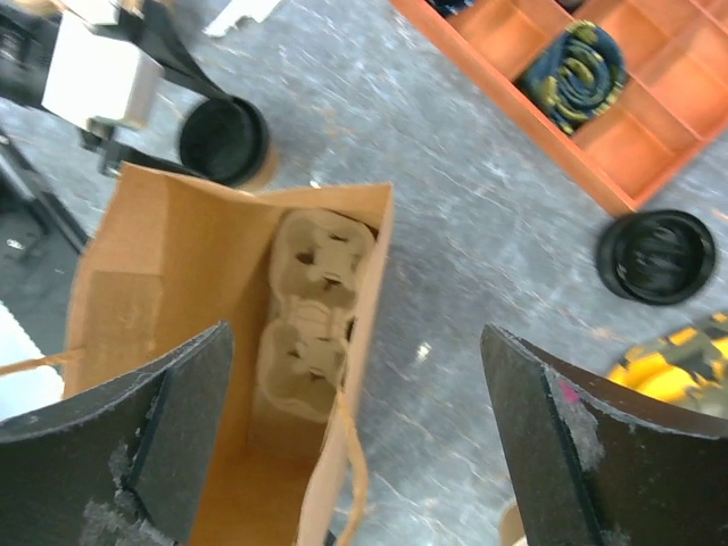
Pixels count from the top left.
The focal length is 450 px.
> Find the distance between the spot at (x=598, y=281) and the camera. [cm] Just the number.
46.6
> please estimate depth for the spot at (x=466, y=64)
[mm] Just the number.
459
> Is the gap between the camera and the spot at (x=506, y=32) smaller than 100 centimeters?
Yes.
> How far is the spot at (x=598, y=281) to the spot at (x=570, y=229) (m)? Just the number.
0.063
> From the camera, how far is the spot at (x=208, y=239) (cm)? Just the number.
30.0
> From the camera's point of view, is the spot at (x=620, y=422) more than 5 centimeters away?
Yes.
